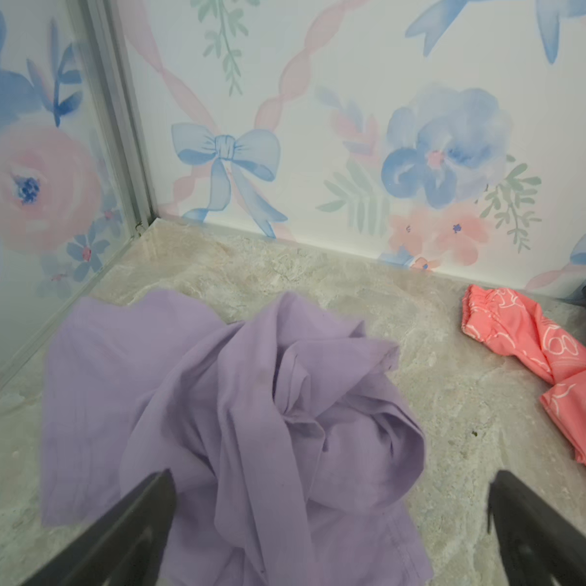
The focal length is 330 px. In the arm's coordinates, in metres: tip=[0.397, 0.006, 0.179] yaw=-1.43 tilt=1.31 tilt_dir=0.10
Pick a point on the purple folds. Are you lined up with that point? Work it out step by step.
Purple folds: at (235, 405)
Going straight down, the gripper lands: below the picture
Offset right in the picture: about -0.047 m
Offset up in the picture: about 0.082 m
Picture right, in the arm's axes = (cos(yaw), sin(yaw)) = (cos(-1.43), sin(-1.43)) = (0.140, -0.990)
Picture up, in the arm's axes = (-sin(yaw), cos(yaw)) = (0.990, 0.140)
Move = offset right * picture right + offset up * picture up = -0.047 * (0.140, -0.990) + 0.082 * (0.990, 0.140) = (0.075, 0.058) m
Goal = tip + move = (0.397, 0.006) + (0.075, 0.058) = (0.472, 0.064) m
Distance to move = sqrt(0.075^2 + 0.058^2) = 0.095 m
Lined up (within 0.02 m)? 0.095 >= 0.02, so no
